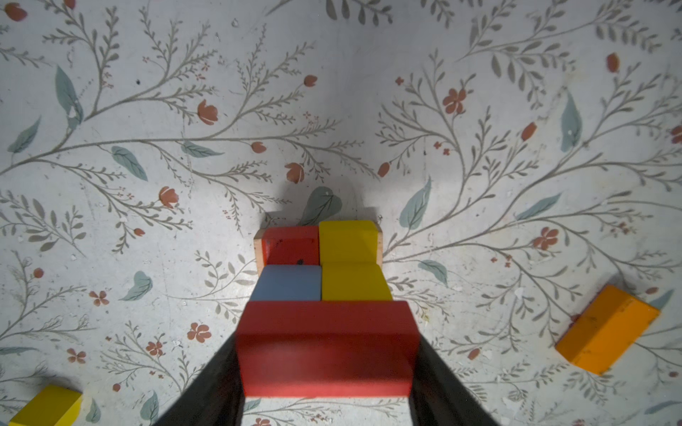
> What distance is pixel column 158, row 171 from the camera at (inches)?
About 5.5 in.
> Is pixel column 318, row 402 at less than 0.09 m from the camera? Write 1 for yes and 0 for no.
0
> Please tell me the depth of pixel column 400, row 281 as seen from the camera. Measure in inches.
Around 6.4 in.
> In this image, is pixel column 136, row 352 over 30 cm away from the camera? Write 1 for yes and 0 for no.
0
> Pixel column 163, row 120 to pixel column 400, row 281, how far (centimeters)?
About 17.0 cm, straight-line.
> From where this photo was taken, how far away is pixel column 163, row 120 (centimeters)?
About 13.2 cm from the camera.
